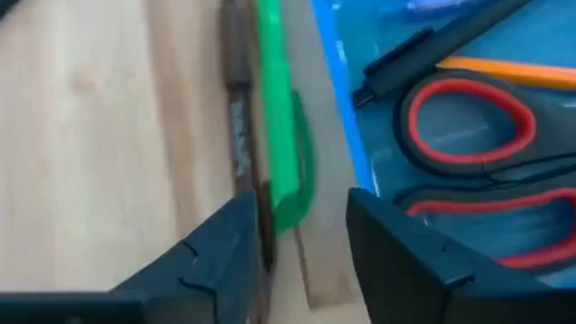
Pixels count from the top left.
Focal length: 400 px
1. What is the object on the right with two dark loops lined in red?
A pair of scissors
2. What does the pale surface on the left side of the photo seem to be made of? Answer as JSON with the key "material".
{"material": "wood"}
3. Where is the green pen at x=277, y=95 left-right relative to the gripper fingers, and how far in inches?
0.3 inches to the left, approximately.
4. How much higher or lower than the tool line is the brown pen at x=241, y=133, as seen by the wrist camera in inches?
Offset is 0.2 inches up.
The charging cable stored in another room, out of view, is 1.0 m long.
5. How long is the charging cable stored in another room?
The charging cable is 1.0 m long.
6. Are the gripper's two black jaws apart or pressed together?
The gripper's jaws are apart.
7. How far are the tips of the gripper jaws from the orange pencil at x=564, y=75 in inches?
4.2 inches away.
